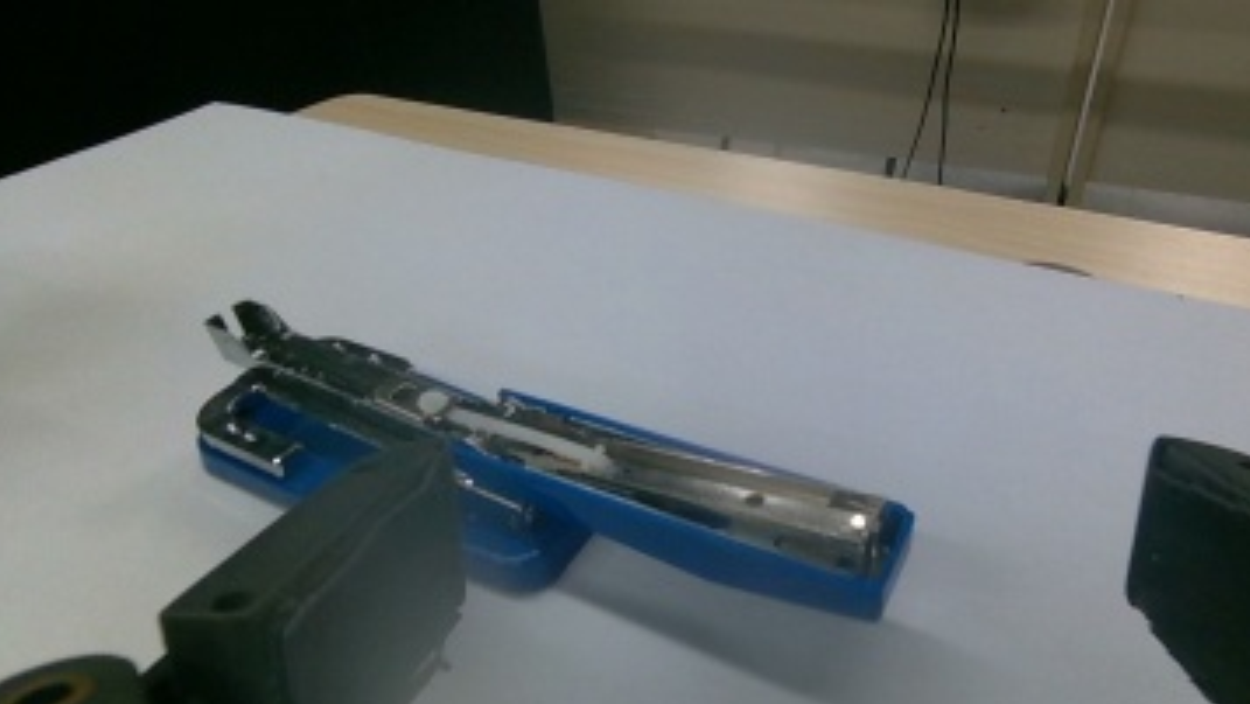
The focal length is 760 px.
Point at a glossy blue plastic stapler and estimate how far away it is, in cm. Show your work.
Position in the image: (565, 474)
Edges: (509, 590), (566, 406)
Apparent span = sqrt((566 - 509)^2 + (590 - 406)^2) = 193 px
Physical span ≈ 4.8 cm
Distance = focal length * physical span / apparent span = 760 * 4.8 / 193 = 18.9 cm
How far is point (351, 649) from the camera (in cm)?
6.9
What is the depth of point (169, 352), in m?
0.28
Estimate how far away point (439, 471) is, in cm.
8.7
